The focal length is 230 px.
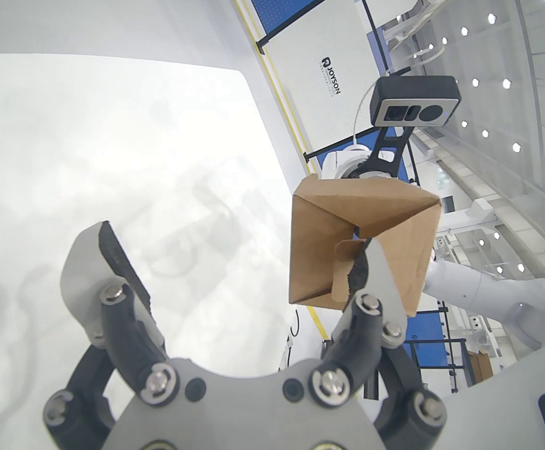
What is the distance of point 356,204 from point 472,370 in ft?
6.922

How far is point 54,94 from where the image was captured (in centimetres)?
19.7

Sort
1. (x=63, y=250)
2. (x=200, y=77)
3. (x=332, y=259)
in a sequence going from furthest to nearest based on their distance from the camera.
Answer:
(x=200, y=77)
(x=63, y=250)
(x=332, y=259)

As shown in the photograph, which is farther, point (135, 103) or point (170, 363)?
point (135, 103)

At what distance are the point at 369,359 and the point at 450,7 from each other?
7.123 meters

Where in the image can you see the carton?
[323, 231]

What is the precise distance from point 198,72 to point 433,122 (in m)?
0.413

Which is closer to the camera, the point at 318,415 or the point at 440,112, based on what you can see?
the point at 318,415

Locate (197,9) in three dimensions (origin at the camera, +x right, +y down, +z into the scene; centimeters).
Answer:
(-57.1, -168.3, 166.6)

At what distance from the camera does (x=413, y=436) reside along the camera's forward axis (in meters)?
0.059

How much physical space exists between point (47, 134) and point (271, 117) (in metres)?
2.510

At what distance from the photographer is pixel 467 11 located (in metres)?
4.074

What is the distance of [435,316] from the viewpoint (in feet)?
10.406

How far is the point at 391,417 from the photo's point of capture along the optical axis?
68 mm

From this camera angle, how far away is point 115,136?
9.83 inches

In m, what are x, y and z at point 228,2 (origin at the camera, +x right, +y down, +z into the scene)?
(-0.443, -2.292, 2.227)

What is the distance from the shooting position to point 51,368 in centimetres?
15.2

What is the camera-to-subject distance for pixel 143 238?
256 mm
